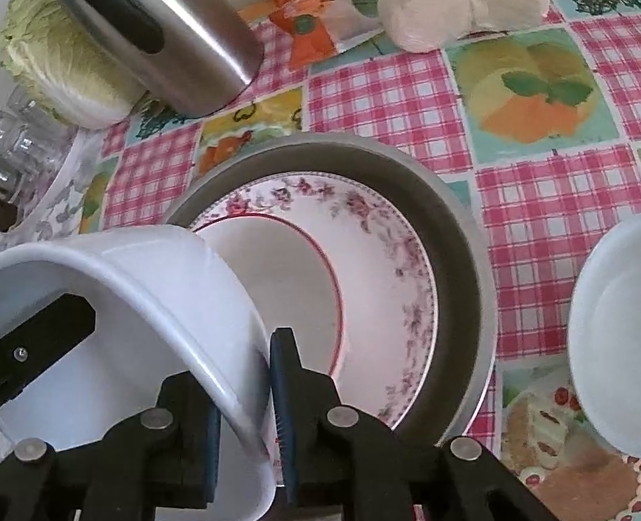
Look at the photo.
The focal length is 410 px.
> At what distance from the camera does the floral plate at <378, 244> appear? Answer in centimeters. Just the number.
23
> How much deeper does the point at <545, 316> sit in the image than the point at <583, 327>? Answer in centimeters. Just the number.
5
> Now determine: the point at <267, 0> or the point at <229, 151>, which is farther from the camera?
point at <267, 0>
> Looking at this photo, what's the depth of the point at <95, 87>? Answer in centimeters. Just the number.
37
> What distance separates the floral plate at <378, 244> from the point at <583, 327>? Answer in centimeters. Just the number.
12
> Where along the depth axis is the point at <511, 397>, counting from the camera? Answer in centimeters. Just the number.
20
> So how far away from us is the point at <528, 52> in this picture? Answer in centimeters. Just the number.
26
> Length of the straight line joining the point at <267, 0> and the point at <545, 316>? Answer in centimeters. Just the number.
46
